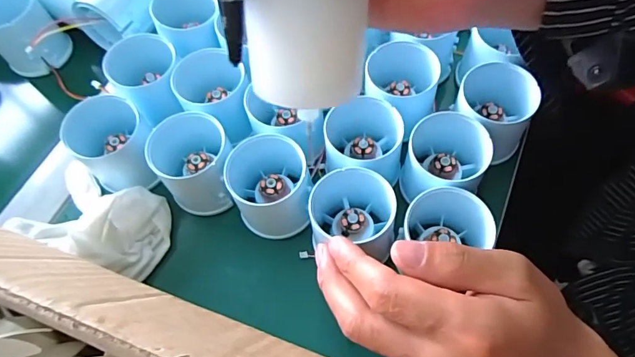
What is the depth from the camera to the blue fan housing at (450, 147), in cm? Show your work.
Edges: (405, 156), (492, 156)
True span parallel to the image plane ≈ 5.8 cm
Apparent span = 492 - 405 = 87 px
Focal length ≈ 440 px
Depth = focal length × true span / apparent span = 440 × 5.8 / 87 = 29.3 cm
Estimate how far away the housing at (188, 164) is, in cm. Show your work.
Edges: (192, 112), (192, 214)
True span parallel to the image plane ≈ 7.0 cm
Apparent span = 214 - 112 = 102 px
Depth = focal length × true span / apparent span = 440 × 7.0 / 102 = 30.2 cm
